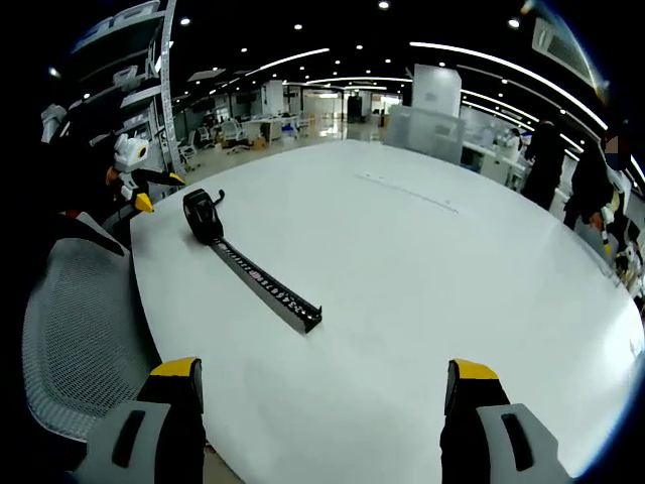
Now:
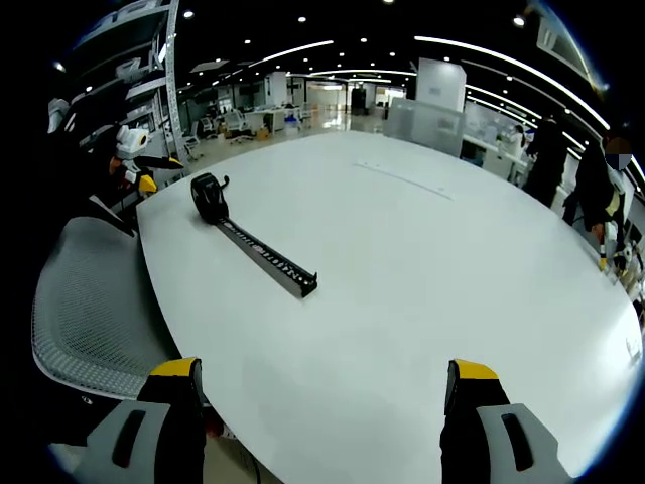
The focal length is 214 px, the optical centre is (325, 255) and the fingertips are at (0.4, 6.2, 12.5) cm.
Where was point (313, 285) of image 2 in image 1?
[318, 319]
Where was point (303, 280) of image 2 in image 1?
[307, 314]
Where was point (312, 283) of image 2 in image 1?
[317, 317]
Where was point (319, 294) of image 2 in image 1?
[323, 326]
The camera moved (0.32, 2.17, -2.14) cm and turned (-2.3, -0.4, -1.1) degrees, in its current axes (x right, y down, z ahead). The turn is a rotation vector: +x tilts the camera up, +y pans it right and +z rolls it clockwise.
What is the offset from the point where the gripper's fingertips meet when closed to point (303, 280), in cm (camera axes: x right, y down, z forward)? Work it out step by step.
Match in image 1: (307, 314)
Lens distortion: small
With the camera's turn undone = (307, 314) rotated by (2.3, 0.4, 1.1) degrees = (308, 304)
Parallax in y = 304 - 280 = 24 px
Pixels from centre = 304 - 255 = 49 px
Depth = (focal length × move down - pixels from centre × move ahead) / parallax = (214 × 2.17 - 49 × (-2.14)) / 24 = (464.38 - (-104.86)) / 24 = 569.24 / 24 = 23.7 cm
Right of the camera = (x - centre x) × depth / focal length = (303 - 325) × 23.7 / 214 = -2.4 cm
Down from the camera = (y - centre y) × depth / focal length = (280 - 255) × 23.7 / 214 = 2.8 cm
From the fingertips = (right, down, depth) - fingertips = (-2.4, 2.8, 23.7) - (0.4, 6.2, 12.5) = (-2.8, -3.4, 11.2) cm
Between the fingers? no
